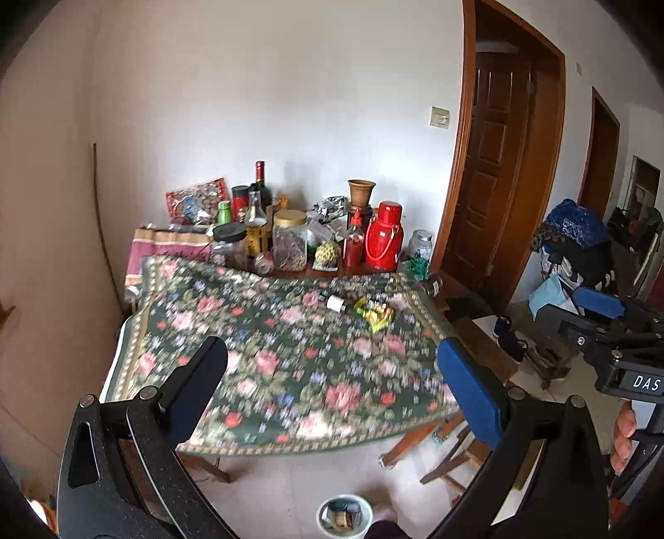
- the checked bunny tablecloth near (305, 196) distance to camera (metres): not in frame
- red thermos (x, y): (384, 236)
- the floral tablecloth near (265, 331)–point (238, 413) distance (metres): 0.197
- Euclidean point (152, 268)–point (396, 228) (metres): 0.658
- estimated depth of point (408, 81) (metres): 0.750
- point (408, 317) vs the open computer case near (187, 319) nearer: open computer case not visible
